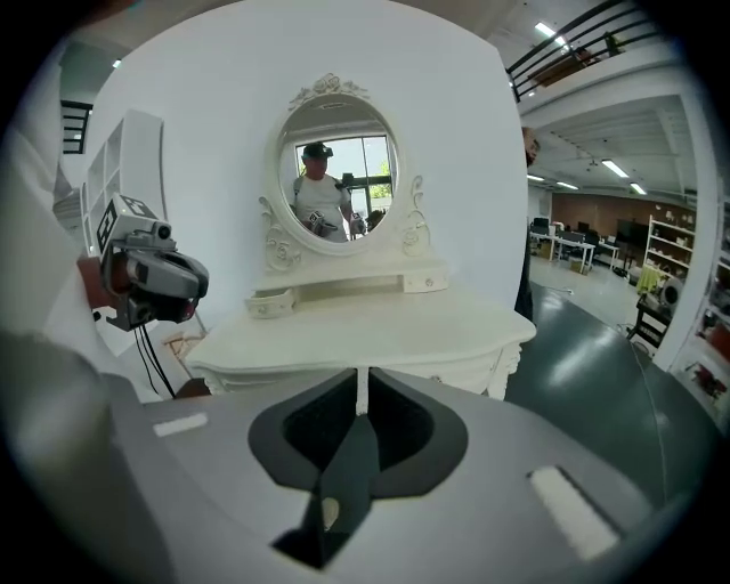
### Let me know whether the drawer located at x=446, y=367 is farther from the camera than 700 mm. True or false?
False

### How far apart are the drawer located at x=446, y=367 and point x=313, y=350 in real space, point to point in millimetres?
309

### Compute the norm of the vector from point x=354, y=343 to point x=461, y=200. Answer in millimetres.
697

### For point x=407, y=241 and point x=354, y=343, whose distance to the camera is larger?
point x=407, y=241

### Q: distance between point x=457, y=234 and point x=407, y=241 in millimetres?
240

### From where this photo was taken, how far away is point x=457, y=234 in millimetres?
671

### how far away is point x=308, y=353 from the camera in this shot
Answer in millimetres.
378

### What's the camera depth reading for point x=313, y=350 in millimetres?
384

